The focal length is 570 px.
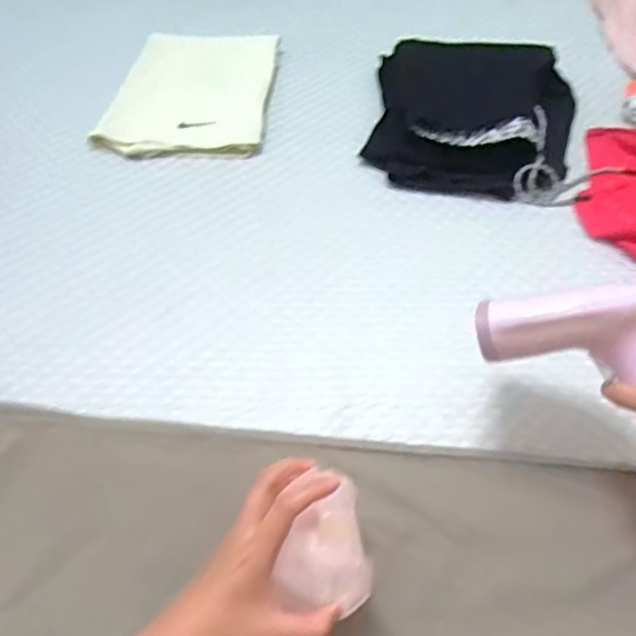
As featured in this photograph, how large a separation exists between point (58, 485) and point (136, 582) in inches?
4.30

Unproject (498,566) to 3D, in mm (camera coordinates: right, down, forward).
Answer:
(152, 210, 478)

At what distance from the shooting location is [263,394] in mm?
576

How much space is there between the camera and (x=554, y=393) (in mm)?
571

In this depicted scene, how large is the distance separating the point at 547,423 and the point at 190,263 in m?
0.44

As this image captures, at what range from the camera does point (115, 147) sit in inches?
32.89

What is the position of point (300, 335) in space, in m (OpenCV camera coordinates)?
(-0.019, 0.019, 0.619)

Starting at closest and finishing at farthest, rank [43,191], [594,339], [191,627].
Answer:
[191,627] → [594,339] → [43,191]

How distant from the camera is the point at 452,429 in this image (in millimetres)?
551

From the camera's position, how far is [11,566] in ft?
1.54

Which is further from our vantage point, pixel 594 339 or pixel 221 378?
pixel 221 378

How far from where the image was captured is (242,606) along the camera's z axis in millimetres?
365

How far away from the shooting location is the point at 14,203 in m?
0.76

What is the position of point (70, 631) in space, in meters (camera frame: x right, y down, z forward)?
(-0.202, 0.256, 0.465)

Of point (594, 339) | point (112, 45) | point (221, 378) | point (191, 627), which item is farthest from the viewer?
point (112, 45)

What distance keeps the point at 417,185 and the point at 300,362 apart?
1.055 ft

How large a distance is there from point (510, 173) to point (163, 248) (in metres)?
0.46

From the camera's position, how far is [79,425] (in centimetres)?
53.0

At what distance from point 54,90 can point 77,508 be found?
0.94 metres

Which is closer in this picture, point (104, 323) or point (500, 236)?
point (104, 323)

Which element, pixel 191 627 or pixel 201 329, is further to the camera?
pixel 201 329

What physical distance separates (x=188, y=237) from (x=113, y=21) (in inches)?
33.76

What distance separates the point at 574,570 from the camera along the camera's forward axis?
47.4 centimetres
